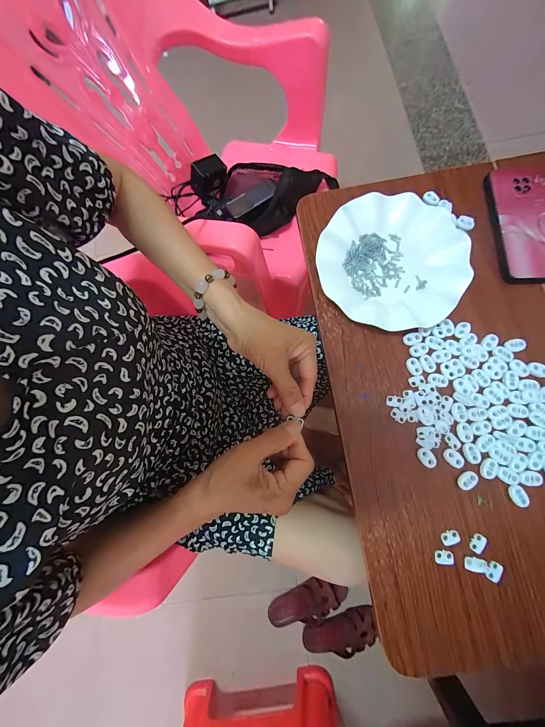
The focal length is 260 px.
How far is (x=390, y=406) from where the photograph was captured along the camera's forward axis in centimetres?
31.5

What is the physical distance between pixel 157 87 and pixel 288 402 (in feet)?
2.294

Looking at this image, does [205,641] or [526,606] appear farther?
[205,641]

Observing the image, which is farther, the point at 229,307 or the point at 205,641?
the point at 205,641

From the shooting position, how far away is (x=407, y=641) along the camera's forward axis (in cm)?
26.5

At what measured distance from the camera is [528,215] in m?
0.342

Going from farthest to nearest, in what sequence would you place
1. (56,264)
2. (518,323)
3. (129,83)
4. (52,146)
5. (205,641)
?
(205,641)
(129,83)
(518,323)
(52,146)
(56,264)

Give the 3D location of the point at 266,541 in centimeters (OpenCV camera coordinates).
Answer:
(-0.8, 25.7, 37.3)

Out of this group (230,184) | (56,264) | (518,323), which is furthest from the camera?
(230,184)

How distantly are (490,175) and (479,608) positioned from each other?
1.738 ft

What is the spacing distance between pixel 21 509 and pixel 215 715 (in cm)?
93.1

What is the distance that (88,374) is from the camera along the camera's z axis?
187 millimetres

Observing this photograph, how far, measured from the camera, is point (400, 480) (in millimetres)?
298

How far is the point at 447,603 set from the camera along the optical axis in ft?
0.889

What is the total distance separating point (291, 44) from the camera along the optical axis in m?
0.524

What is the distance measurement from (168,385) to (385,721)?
0.956 m

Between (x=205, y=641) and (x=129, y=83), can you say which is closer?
(x=129, y=83)

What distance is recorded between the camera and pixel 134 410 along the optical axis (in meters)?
0.211

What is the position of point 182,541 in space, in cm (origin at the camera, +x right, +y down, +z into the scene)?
(-13.7, 27.0, 39.2)

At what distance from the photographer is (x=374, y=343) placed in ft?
1.100

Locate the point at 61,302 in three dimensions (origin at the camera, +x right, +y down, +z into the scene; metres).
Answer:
(-0.143, -0.041, 0.175)

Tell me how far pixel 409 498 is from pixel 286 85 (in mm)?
870

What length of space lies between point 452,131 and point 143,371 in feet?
5.003
